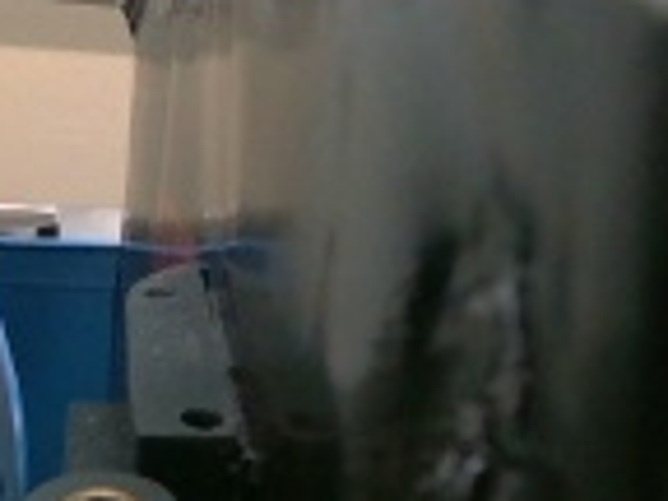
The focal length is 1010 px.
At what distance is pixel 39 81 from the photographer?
142.1 centimetres

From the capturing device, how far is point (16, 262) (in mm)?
249

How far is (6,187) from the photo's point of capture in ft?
4.86

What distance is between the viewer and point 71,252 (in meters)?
0.26

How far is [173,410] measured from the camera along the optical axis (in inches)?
3.43

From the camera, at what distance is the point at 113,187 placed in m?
1.56

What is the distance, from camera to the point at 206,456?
8.3 cm

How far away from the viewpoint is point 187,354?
98 mm
